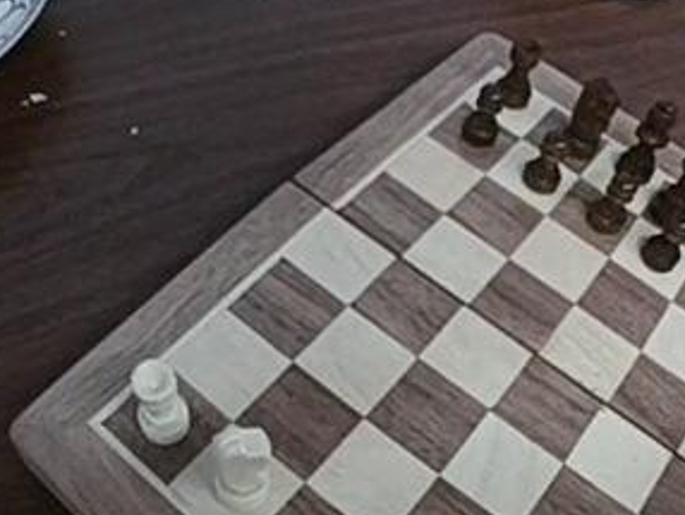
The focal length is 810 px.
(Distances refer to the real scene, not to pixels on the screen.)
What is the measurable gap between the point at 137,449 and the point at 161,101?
182mm

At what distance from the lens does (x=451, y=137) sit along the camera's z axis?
336 mm

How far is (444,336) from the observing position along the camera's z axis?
0.279 metres

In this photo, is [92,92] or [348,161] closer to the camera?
[348,161]

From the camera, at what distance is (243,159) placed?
0.352 meters

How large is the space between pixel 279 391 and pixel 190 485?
4.3 cm

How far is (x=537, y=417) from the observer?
0.864 feet

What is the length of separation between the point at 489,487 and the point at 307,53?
0.240m

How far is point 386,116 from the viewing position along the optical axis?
34.0 cm

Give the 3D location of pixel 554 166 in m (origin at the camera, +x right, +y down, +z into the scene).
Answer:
(0.086, -0.037, 0.318)

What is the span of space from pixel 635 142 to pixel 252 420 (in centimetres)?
21.5

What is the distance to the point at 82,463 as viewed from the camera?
24.0cm

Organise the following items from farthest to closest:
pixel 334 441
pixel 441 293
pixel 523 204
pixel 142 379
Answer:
1. pixel 523 204
2. pixel 441 293
3. pixel 334 441
4. pixel 142 379

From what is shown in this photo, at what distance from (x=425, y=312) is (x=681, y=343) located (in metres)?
0.100

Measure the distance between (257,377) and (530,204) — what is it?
0.435ft

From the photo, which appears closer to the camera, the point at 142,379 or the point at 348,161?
the point at 142,379

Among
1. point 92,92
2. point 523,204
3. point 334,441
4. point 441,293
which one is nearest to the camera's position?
point 334,441

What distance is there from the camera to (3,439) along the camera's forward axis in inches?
10.47

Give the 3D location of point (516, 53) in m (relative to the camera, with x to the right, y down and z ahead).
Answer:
(0.074, -0.087, 0.332)

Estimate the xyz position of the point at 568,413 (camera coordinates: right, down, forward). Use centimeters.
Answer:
(7.7, 5.4, 26.5)

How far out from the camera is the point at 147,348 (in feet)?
0.873

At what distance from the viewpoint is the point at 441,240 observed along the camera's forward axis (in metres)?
0.303

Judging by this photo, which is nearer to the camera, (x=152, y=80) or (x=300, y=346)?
(x=300, y=346)
